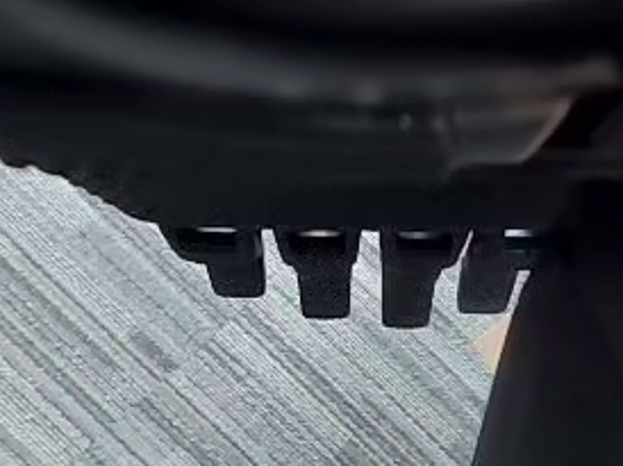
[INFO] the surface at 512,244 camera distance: 9 cm
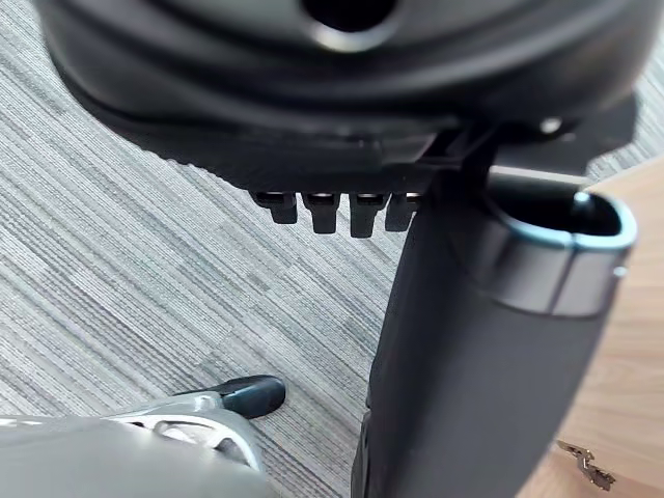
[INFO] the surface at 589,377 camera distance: 38 cm
